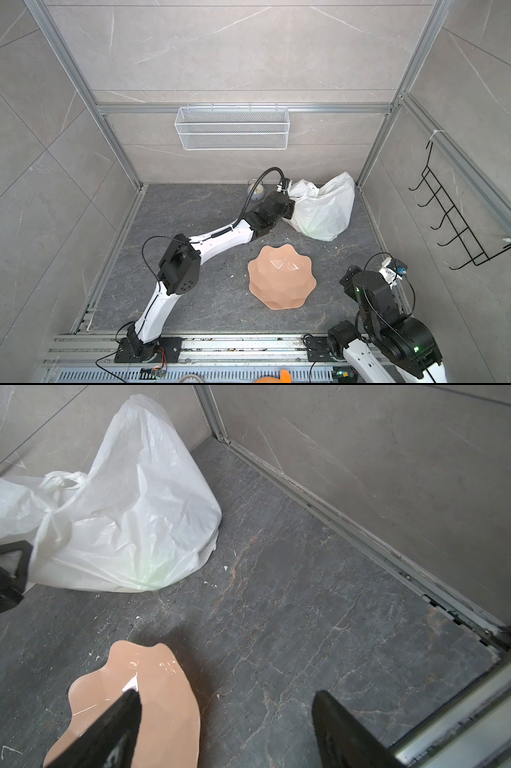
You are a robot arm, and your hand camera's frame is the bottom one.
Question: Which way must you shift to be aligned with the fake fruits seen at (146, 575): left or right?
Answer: Left.

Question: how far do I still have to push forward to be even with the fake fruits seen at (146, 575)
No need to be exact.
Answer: 0.30 metres.

